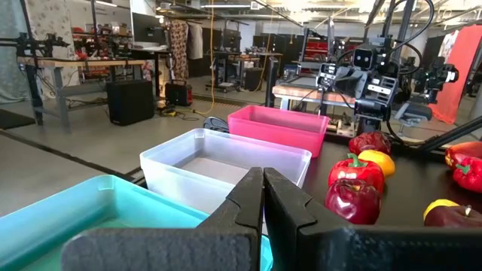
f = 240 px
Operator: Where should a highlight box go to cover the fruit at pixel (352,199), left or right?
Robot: right
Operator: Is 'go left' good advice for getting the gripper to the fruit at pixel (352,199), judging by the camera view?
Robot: no
